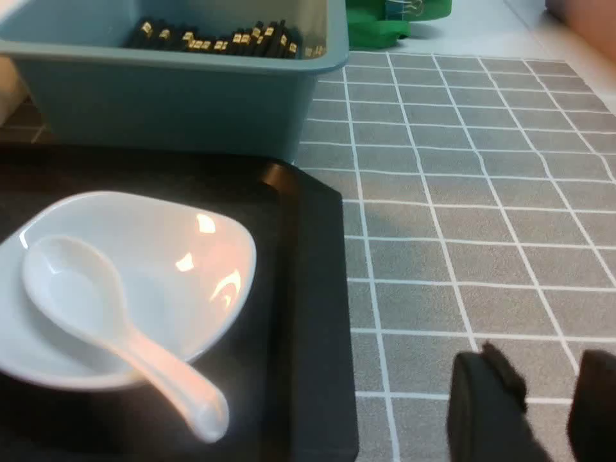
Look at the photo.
How far back from the lens is the spot at (330, 94) in centimetres? Leave out the unit.
53.5
What's the camera depth reading for the spot at (330, 265) in centimetres? Leave out the unit.
30.6
Is the spot at (433, 122) nearer to the camera than the spot at (34, 179), or the other way round?
spot at (34, 179)
Is the spot at (111, 30) farther from the camera than the spot at (181, 351)?
Yes
So how far away from us is the spot at (521, 439) in this picture in centimetres? Leave out the unit.
8.1
What is the Euclidean distance between the spot at (330, 94) and the spot at (433, 122) in centimetres? Leave out the unit.
10.0
